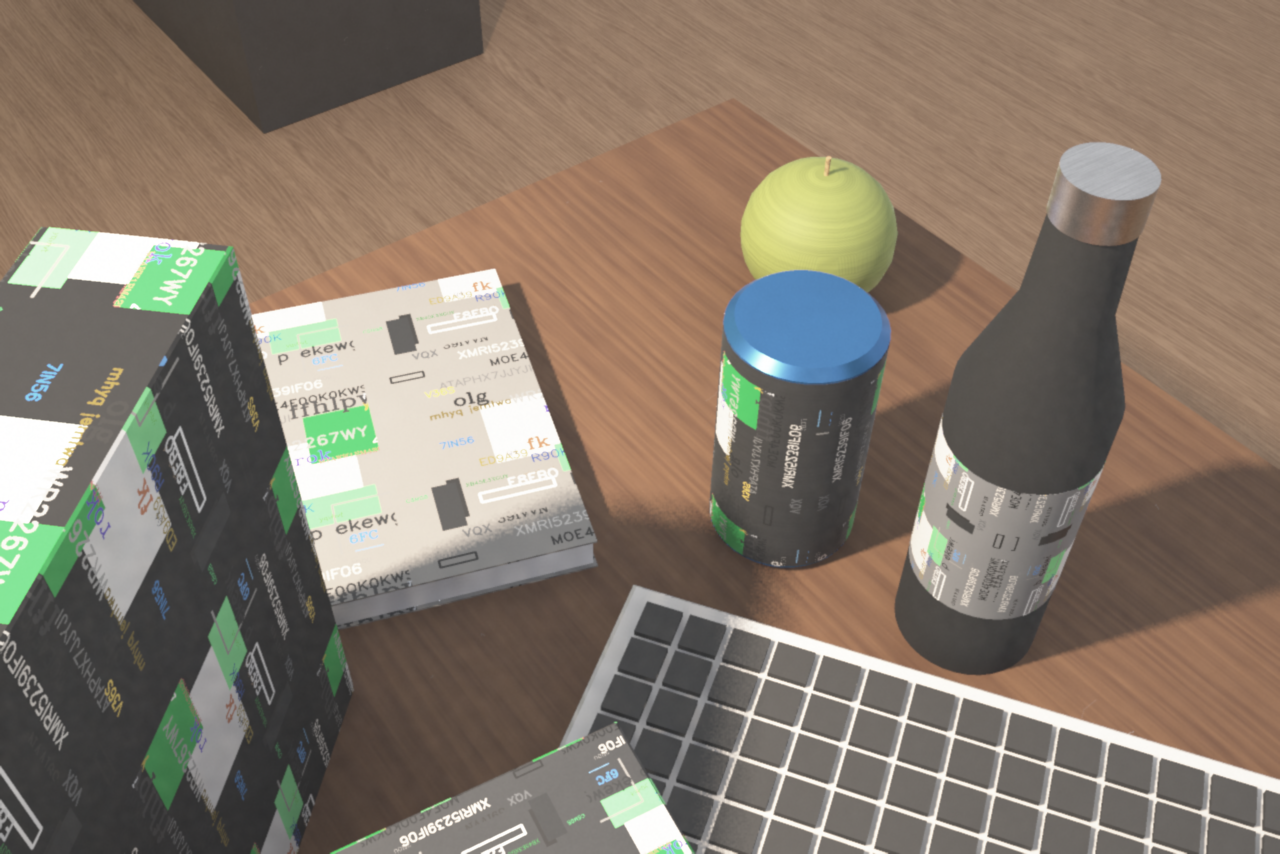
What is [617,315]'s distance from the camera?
693mm

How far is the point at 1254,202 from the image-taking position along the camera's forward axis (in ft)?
7.012

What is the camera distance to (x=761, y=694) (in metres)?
0.512

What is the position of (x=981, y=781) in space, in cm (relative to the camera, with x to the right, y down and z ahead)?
(12.8, 13.3, 48.7)

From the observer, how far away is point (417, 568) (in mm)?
552

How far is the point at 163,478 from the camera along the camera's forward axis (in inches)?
13.30

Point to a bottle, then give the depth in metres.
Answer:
(1027, 426), 0.438 metres

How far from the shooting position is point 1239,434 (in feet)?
5.809

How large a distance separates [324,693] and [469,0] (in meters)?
2.050

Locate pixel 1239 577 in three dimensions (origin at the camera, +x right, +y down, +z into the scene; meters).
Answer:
(0.267, 0.067, 0.576)

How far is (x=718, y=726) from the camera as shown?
502 millimetres

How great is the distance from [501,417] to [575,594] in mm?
99

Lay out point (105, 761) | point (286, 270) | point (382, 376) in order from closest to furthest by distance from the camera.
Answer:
point (105, 761) → point (382, 376) → point (286, 270)

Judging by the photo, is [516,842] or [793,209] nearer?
[516,842]

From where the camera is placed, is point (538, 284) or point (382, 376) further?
point (538, 284)

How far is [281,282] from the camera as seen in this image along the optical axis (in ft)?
6.463

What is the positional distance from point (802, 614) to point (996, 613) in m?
0.087

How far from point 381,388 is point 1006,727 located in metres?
0.324
